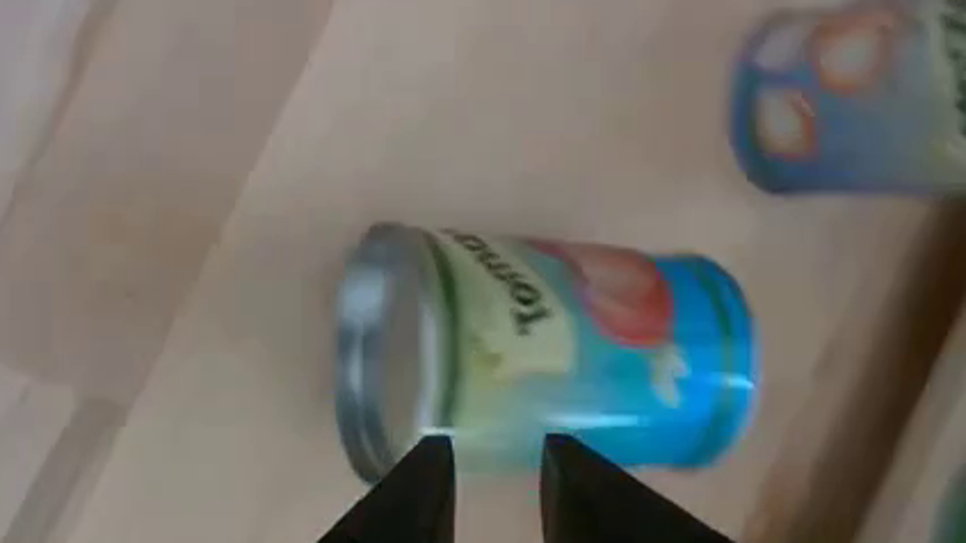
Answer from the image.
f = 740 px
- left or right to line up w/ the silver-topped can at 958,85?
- Right
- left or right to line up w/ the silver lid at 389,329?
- Left
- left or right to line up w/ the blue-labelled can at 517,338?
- Right
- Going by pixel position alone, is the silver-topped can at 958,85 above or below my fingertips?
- Above
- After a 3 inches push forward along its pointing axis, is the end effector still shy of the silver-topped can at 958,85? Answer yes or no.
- Yes
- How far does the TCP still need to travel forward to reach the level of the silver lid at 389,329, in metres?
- Approx. 0.069 metres
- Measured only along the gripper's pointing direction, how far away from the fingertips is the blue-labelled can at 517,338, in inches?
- Approx. 2.4 inches
